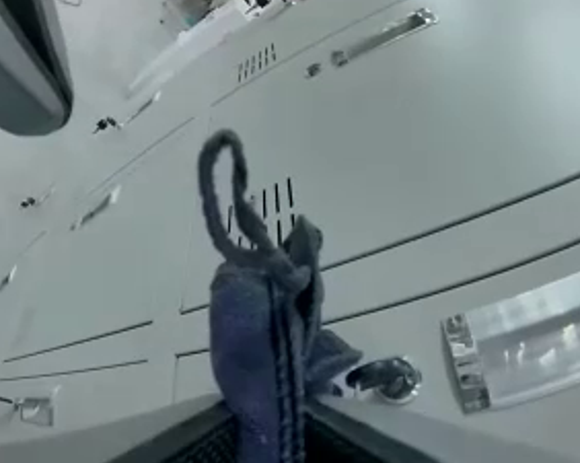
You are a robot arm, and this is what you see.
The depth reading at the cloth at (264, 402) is 8.7 centimetres.
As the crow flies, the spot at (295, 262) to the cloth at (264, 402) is 4.8 centimetres.
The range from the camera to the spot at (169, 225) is 28.3 centimetres.
